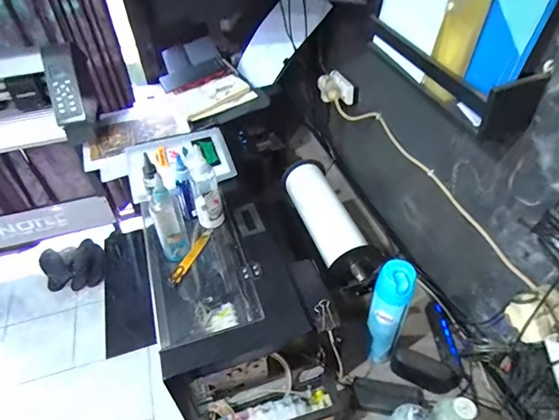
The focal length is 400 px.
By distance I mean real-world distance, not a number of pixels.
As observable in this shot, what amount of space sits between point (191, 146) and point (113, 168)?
45.4cm

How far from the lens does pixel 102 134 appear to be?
149.3 centimetres

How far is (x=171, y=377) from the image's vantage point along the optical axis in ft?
1.99

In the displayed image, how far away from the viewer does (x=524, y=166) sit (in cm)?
73.8

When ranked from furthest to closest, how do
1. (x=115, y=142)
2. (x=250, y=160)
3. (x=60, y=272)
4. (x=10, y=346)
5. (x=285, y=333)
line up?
(x=60, y=272) > (x=10, y=346) > (x=115, y=142) > (x=250, y=160) > (x=285, y=333)

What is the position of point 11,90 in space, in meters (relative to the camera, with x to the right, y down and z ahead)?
(-0.850, -0.377, 1.280)

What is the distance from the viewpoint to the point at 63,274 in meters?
2.02

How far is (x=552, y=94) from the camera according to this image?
2.107 feet

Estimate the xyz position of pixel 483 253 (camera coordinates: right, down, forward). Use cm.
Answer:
(45.2, 9.5, 89.4)

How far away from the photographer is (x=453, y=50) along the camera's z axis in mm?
696

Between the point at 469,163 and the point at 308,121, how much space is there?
2.168 ft

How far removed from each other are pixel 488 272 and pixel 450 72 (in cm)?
44.6

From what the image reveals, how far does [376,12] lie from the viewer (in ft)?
2.98

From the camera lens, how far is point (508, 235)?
2.651 ft

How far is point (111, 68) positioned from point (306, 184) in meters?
1.40

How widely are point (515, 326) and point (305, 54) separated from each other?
94.9 centimetres

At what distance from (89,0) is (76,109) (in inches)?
13.44

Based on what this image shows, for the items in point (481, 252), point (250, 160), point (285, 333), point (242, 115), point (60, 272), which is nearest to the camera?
point (285, 333)

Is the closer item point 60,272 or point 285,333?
point 285,333

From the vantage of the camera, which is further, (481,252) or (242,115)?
(242,115)

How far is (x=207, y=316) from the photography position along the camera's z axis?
754 millimetres

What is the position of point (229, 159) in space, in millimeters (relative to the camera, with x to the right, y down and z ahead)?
(-119, -119, 957)

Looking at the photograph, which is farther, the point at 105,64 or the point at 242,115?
the point at 105,64
